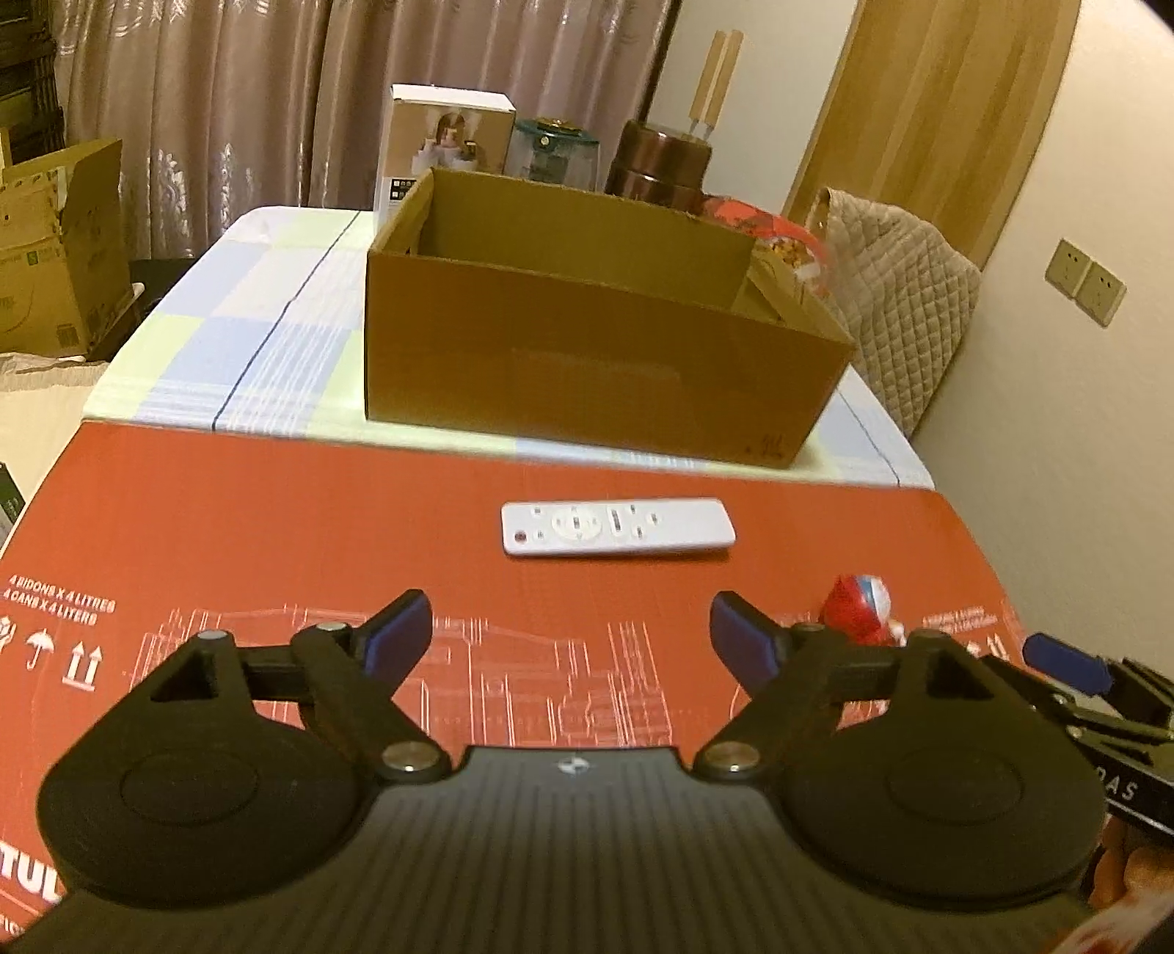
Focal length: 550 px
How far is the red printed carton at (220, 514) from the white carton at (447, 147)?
Around 43.2 centimeters.
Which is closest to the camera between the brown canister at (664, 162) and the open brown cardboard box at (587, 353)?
The open brown cardboard box.
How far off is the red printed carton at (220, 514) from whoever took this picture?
Around 28.2 centimeters.
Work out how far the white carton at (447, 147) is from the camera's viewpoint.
Around 49.8 centimeters.
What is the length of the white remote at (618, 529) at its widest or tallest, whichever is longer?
Around 14.8 centimeters.
